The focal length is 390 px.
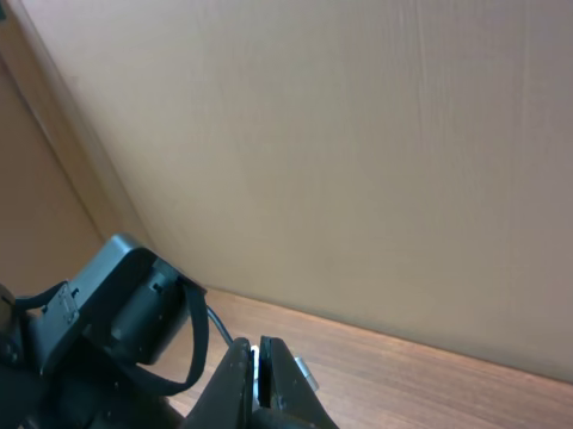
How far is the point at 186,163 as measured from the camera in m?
0.757

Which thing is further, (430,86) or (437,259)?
(437,259)

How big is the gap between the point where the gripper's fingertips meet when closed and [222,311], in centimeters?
82.5

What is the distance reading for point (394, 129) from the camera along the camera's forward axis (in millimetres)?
497

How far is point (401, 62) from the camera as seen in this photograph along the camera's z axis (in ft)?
1.473

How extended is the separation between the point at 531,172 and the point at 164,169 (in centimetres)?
65.0

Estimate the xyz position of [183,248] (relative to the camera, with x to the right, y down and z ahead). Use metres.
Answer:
(-0.259, 0.085, 0.952)

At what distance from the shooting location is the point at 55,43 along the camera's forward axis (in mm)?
767

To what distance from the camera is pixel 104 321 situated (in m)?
0.220

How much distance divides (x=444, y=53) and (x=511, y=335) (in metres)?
0.408

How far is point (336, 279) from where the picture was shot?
71.2cm

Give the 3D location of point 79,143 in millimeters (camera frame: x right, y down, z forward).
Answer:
(-485, -167, 871)

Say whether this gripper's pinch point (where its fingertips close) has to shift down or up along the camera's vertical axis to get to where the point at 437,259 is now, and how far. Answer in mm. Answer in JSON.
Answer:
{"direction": "down", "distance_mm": 30}

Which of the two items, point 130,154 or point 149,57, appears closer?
point 149,57

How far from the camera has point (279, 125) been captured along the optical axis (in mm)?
589

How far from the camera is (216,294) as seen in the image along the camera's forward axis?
94.6 cm

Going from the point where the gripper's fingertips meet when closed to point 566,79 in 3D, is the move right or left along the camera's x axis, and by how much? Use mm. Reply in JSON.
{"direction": "right", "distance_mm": 269}

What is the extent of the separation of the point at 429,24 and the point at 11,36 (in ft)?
2.663

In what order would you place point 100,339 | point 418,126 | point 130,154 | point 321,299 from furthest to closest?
point 130,154
point 321,299
point 418,126
point 100,339

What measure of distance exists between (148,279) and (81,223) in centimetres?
76.1

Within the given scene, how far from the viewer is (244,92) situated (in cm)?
59.0

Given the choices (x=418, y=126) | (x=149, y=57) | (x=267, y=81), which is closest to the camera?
(x=418, y=126)

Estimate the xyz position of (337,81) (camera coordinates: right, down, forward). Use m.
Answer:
(0.064, -0.171, 0.503)

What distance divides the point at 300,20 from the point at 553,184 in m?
0.345

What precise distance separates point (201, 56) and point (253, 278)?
1.544 feet

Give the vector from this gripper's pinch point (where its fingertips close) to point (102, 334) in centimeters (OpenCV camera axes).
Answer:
(-10.1, 3.6, 12.4)

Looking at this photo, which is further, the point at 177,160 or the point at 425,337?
the point at 177,160
